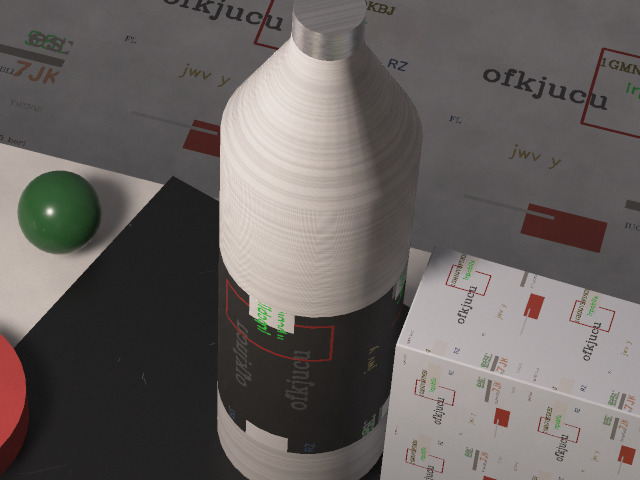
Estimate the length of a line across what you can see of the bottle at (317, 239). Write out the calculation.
Real span ~ 8.6 cm
Endpoints: (219, 238), (409, 241)
Apparent span = sqrt((409 - 219)**2 + (241 - 238)**2) = 190 px
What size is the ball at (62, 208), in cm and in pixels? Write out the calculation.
Real span ~ 4.4 cm
Endpoints: (30, 241), (88, 183)
Apparent span = sqrt((88 - 30)**2 + (241 - 183)**2) = 82 px
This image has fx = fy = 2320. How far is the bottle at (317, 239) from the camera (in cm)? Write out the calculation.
Depth = focal length * real span / apparent span = 2320 * 8.6 / 190 = 105.0 cm
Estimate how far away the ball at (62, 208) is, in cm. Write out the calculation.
Depth = focal length * real span / apparent span = 2320 * 4.4 / 82 = 124.5 cm
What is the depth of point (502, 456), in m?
1.071
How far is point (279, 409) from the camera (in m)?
1.107
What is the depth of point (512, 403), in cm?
103.6
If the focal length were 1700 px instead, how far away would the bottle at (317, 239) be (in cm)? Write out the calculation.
Depth = focal length * real span / apparent span = 1700 * 8.6 / 190 = 76.9 cm
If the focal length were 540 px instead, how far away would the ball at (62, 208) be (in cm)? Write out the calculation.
Depth = focal length * real span / apparent span = 540 * 4.4 / 82 = 29.0 cm
